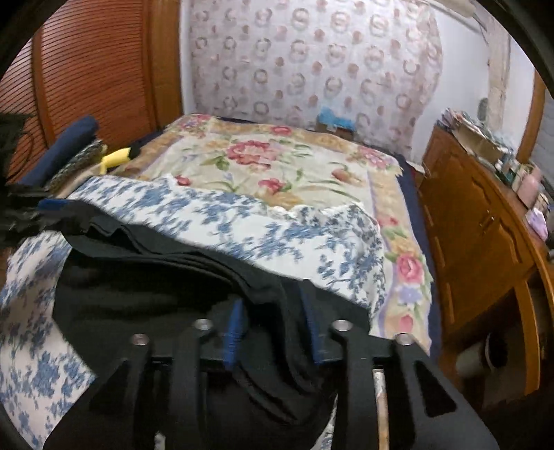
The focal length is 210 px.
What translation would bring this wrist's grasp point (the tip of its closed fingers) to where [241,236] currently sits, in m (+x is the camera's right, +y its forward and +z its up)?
(-0.036, 0.112, 0.029)

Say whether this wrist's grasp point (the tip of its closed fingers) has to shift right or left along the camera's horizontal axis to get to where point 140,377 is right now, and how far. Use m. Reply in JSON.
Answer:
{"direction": "left", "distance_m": 0.040}

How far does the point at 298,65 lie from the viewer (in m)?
1.420

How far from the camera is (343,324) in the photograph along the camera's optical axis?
74mm

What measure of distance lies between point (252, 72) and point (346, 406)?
2133mm

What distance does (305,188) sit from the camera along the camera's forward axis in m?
0.794

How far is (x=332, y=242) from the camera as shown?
240 millimetres

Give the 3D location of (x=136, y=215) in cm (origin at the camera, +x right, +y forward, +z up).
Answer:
(-19.1, 25.9, 2.0)

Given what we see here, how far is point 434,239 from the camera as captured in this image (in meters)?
1.203

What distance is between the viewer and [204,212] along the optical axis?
26.7 cm

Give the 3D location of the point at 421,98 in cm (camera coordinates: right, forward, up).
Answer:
(124.9, 119.2, 110.3)

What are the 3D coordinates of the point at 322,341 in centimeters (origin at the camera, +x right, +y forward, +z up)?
(1.8, 6.8, -4.0)

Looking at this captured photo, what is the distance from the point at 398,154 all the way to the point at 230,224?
1934 millimetres

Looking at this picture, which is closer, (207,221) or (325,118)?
(207,221)

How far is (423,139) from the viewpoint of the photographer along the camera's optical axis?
1.446 meters

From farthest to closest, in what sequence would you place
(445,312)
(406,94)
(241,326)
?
(406,94) → (445,312) → (241,326)

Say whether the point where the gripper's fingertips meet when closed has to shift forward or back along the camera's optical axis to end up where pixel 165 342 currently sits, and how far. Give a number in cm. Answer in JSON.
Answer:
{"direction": "back", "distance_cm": 6.5}

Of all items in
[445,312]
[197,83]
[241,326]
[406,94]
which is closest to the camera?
[241,326]

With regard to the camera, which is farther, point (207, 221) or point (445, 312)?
point (445, 312)

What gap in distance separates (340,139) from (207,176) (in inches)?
31.85

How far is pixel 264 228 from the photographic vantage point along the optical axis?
25.1 cm

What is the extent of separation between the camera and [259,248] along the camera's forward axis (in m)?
0.231

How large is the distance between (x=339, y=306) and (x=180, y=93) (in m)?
2.434

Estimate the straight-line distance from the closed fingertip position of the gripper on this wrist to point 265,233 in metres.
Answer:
0.122

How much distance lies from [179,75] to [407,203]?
90.23 inches

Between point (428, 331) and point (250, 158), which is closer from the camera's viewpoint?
point (428, 331)

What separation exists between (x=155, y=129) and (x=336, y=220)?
1279 millimetres
